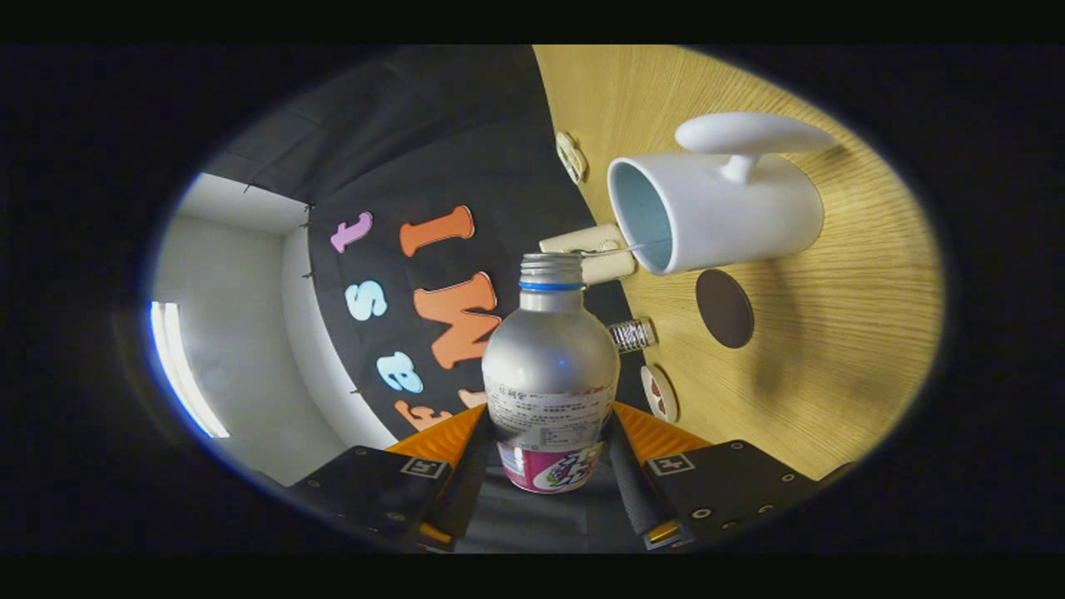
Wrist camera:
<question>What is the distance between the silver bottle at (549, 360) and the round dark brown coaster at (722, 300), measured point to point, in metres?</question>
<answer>0.210 m</answer>
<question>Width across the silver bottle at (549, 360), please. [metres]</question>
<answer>0.057 m</answer>
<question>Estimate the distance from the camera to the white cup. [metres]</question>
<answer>0.086 m</answer>
